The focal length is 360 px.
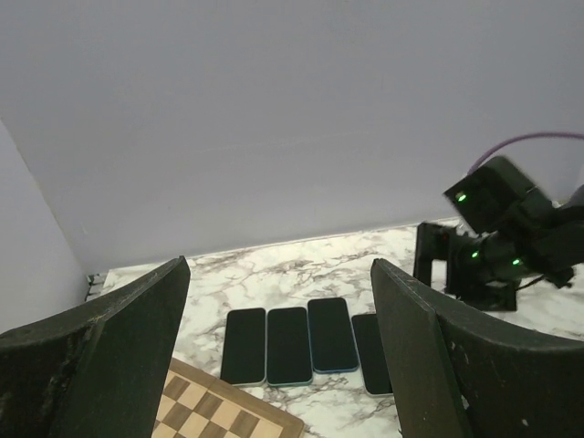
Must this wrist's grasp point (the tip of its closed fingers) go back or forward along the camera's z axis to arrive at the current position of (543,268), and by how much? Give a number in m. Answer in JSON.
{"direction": "forward", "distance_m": 0.188}

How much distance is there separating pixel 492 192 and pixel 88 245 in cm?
74.3

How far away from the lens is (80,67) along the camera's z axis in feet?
1.860

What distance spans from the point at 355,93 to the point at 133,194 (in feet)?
1.546

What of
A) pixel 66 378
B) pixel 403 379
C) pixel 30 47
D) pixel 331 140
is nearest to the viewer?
pixel 66 378

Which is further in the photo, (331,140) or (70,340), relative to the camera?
(331,140)

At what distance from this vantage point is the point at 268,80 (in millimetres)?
629

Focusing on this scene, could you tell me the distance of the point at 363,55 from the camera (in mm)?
633

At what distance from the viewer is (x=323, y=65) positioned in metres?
0.630

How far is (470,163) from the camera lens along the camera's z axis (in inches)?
31.61

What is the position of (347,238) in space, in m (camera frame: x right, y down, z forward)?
(0.121, 0.035, 0.822)

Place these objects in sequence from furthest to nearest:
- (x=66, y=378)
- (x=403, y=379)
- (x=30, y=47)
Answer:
(x=30, y=47) > (x=403, y=379) > (x=66, y=378)

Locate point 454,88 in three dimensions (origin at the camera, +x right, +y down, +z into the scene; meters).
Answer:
(0.316, -0.265, 0.698)

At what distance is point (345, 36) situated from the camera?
0.612m

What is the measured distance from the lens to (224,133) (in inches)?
26.22

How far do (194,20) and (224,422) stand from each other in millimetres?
594

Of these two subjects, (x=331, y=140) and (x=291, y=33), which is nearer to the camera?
(x=291, y=33)

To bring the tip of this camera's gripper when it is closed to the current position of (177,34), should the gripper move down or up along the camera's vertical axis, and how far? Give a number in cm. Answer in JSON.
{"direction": "up", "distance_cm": 32.1}

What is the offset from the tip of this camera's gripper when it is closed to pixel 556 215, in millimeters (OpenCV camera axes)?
(240, -25, 166)

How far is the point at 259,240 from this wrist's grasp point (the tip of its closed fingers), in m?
0.671

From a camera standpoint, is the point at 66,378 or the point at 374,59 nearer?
the point at 66,378

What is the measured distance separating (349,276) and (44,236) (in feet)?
1.895

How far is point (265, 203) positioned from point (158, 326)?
651 millimetres

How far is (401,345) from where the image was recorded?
0.110 metres

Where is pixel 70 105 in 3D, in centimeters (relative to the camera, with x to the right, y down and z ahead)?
(-37.6, -19.8, 59.4)

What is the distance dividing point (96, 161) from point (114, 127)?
0.077m

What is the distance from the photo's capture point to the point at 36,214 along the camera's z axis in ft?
2.086
